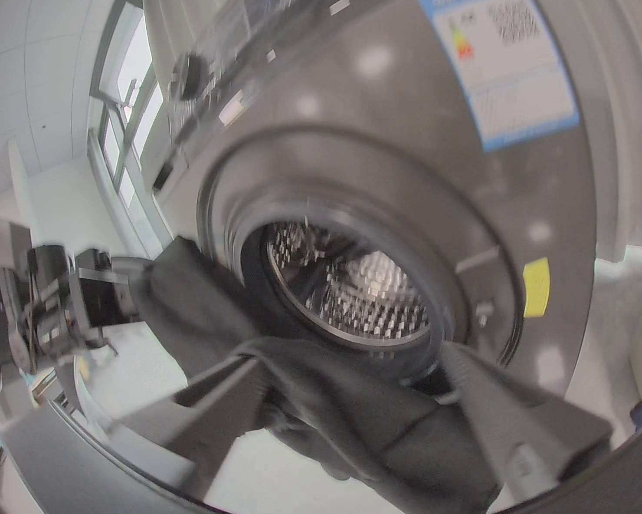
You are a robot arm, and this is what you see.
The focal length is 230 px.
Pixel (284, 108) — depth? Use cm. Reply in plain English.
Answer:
The depth of pixel (284, 108) is 15.9 centimeters.
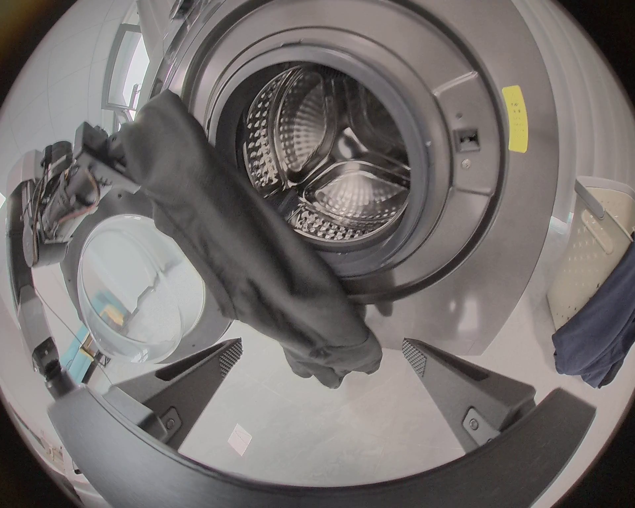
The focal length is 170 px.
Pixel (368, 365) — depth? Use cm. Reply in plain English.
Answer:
The depth of pixel (368, 365) is 26.2 centimeters.
